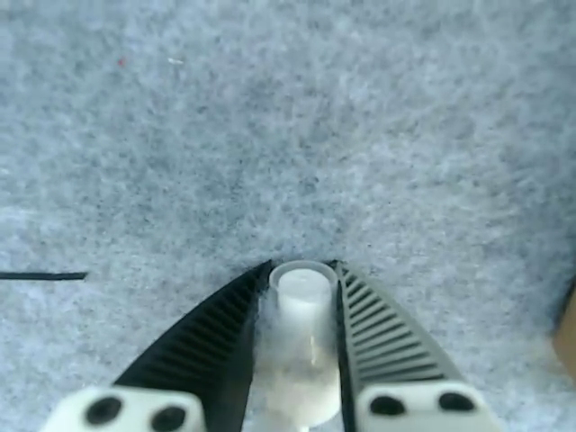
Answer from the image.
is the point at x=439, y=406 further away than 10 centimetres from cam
No
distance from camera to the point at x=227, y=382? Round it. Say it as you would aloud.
Nine centimetres
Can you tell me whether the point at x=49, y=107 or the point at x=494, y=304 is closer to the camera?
The point at x=49, y=107
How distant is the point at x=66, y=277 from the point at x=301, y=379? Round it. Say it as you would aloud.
Eight centimetres
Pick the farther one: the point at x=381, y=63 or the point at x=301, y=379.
The point at x=301, y=379
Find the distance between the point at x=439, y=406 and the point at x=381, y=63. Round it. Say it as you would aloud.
Seven centimetres
